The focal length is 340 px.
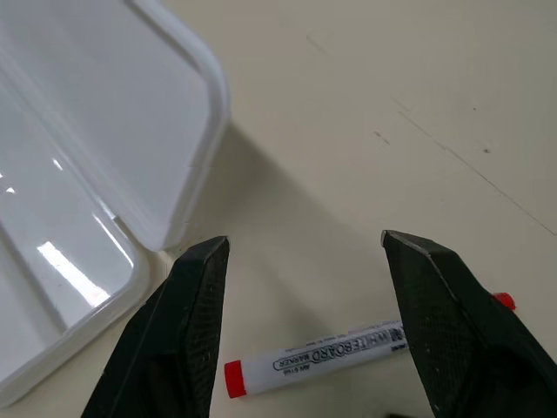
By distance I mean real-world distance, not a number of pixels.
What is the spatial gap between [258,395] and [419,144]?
0.524 feet

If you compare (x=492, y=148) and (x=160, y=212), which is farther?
(x=492, y=148)

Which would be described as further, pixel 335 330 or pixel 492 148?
pixel 492 148

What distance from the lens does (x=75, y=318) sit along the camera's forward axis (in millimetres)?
146

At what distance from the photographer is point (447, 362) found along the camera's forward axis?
0.067 meters

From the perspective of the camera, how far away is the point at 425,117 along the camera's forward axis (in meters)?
0.210

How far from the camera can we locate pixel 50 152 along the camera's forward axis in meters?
0.183

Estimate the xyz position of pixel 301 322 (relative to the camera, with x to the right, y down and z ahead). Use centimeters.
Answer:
(1.2, 5.1, 15.3)

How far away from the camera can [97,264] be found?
15.8cm

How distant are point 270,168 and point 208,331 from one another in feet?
0.406

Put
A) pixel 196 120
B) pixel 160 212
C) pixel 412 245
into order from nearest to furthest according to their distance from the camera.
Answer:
1. pixel 412 245
2. pixel 196 120
3. pixel 160 212

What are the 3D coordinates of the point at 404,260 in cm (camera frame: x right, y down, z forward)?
(3.4, 1.4, 9.0)

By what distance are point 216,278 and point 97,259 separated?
10.0cm

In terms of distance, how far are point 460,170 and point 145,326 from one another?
19.2cm

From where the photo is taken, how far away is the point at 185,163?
125 mm

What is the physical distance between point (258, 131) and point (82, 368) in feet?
0.469

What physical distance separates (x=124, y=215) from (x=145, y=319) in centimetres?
10.7

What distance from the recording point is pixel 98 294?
15.1 cm

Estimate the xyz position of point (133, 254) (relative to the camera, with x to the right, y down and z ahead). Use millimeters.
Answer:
(-66, 21, 161)

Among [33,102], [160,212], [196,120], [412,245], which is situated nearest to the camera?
[412,245]

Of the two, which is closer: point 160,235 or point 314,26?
point 160,235

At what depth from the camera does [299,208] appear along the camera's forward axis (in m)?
0.178

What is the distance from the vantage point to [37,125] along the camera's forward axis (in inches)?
7.48
